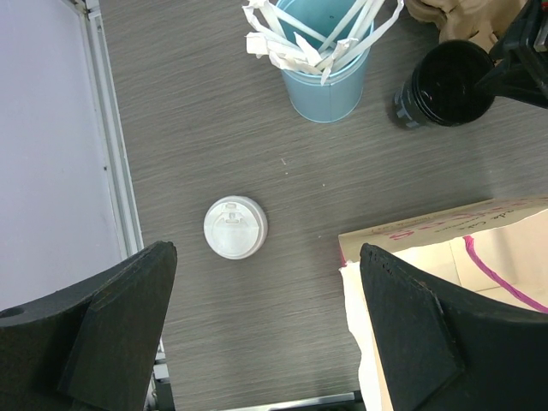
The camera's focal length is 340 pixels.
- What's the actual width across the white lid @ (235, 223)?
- 90 mm
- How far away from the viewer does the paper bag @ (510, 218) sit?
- 200 mm
